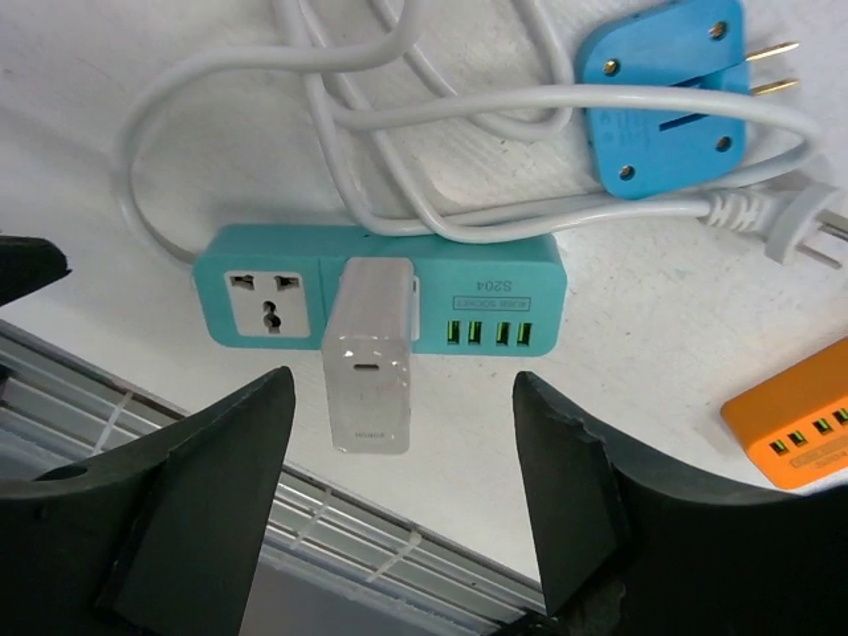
the teal power strip located at 490,298 offset from gripper (L/R) = 3.4 centimeters right
the blue plug located at 684,43 offset from gripper (L/R) = 9.5 centimeters right
the orange power strip located at 787,423 offset from gripper (L/R) = 18.7 centimeters right
forward reach from the jaw tips to the orange power strip located at 787,423 = 4.4 centimeters
